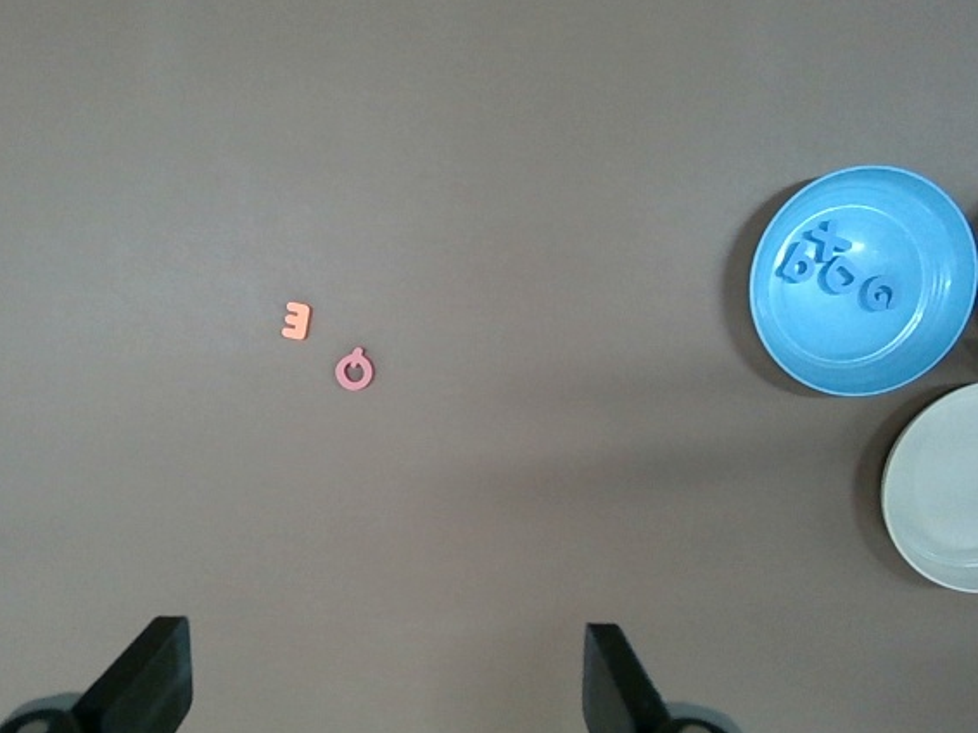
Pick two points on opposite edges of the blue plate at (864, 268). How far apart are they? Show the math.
Physical size ~ 19.7 cm
Opposite edges: (863, 166), (863, 395)
Size in the image = 395 - 166 = 229 px
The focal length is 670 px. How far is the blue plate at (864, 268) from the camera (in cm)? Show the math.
Distance = focal length * physical size / size in the image = 670 * 19.7 / 229 = 57.6 cm
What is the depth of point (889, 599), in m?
0.64
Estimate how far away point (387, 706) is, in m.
0.66
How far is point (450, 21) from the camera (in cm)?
57.6
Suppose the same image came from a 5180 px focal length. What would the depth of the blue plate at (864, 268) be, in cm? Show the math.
Distance = focal length * physical size / size in the image = 5180 * 19.7 / 229 = 445.6 cm
